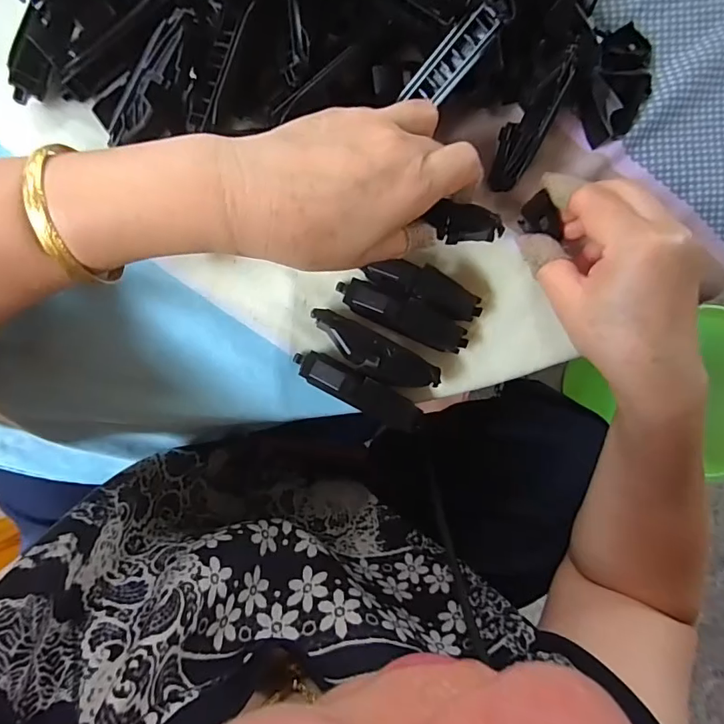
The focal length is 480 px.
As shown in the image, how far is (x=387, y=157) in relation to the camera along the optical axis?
202mm

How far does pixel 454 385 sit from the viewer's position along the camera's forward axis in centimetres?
29.3

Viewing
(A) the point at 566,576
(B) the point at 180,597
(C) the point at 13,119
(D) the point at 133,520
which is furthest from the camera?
(A) the point at 566,576

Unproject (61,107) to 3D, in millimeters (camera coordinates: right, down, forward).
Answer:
(-158, -134, 248)

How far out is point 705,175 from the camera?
31.9 cm

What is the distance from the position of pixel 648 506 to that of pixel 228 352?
0.266m

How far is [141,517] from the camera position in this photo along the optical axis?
29.6 cm

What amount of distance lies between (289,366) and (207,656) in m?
0.149

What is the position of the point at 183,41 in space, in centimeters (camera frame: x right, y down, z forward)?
(-8.4, -15.1, 22.4)

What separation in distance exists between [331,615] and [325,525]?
0.119m

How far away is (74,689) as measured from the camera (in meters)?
0.185

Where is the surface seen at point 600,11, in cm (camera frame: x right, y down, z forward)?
(15.1, -22.3, 30.6)

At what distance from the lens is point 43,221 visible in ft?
0.593

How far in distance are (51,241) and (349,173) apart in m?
0.120

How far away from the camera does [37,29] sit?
229 mm

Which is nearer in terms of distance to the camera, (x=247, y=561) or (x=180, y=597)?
(x=180, y=597)

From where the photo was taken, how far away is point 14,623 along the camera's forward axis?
0.176 meters

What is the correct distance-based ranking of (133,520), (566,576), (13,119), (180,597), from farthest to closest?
(566,576) → (133,520) → (13,119) → (180,597)

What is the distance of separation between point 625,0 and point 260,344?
32.1 centimetres

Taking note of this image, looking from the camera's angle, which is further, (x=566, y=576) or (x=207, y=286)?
(x=566, y=576)

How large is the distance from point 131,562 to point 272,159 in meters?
0.224

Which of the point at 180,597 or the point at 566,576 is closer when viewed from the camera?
the point at 180,597

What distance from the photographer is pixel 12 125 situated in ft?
0.798
